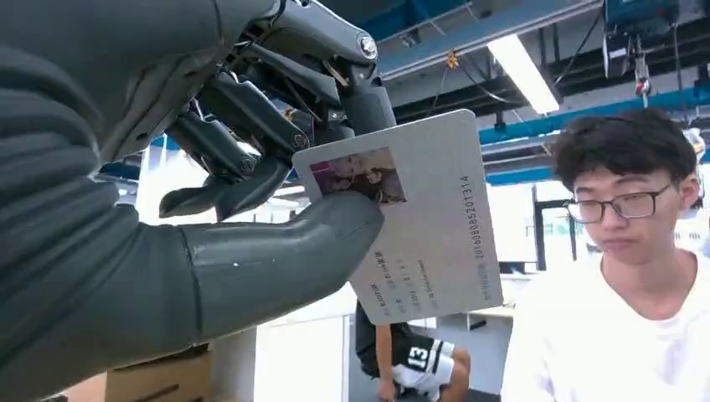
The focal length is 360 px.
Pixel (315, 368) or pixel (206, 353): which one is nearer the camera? pixel (315, 368)
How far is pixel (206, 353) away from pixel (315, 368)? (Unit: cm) 33.1
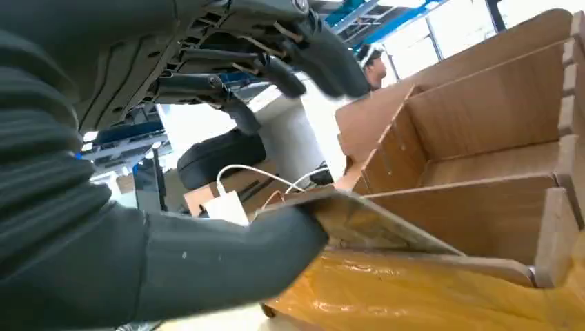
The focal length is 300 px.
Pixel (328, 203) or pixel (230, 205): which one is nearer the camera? pixel (328, 203)
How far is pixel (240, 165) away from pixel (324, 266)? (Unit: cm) 69.0
